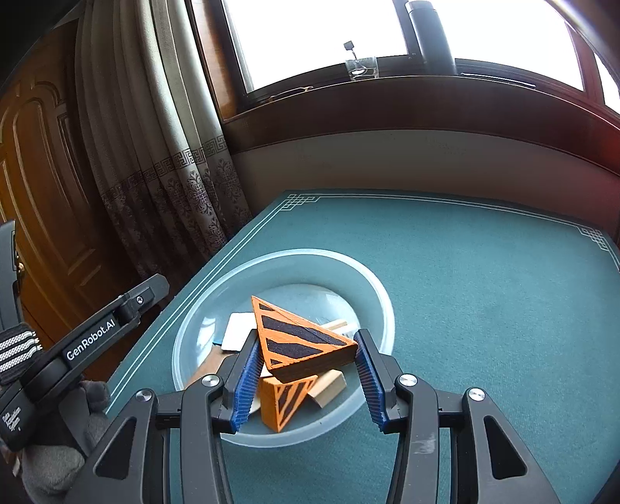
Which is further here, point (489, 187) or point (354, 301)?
point (489, 187)

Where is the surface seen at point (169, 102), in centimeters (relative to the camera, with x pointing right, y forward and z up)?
(-39.0, 44.1, 46.6)

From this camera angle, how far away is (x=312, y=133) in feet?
1.561

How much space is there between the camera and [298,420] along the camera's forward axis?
167 millimetres

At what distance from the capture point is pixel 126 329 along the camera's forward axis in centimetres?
9.7

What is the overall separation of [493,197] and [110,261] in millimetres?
1338

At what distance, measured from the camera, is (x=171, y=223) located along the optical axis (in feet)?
2.544

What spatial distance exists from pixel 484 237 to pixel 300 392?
30.6 centimetres

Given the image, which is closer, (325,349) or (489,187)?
(325,349)

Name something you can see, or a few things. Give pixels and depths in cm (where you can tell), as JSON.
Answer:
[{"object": "clear bowl", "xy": [378, 294]}, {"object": "orange-and-black striped triangular block", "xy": [298, 341], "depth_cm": 9.9}, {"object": "green table", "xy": [484, 291], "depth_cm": 21.0}, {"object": "plain wooden block", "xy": [329, 387], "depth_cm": 16.4}]

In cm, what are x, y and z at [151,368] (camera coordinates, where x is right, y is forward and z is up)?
(-20.3, 23.5, -12.3)

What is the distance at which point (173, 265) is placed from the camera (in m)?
0.884

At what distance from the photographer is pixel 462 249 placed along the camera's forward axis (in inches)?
10.43

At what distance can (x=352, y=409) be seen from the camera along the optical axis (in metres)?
0.138

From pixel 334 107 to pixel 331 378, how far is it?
0.491 m

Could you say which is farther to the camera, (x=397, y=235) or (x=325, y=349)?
(x=397, y=235)

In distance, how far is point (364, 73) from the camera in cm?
35.2

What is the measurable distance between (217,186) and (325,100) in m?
0.424
